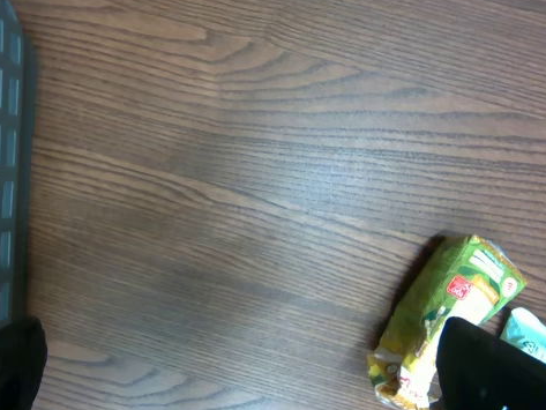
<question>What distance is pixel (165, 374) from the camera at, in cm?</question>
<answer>30.8</answer>
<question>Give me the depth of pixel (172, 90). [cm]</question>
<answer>30.4</answer>
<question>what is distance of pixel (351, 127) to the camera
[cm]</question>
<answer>31.7</answer>
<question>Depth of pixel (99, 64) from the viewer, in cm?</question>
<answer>29.9</answer>
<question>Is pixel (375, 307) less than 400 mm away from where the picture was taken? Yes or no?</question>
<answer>Yes</answer>
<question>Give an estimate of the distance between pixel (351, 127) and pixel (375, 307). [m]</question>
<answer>0.151</answer>
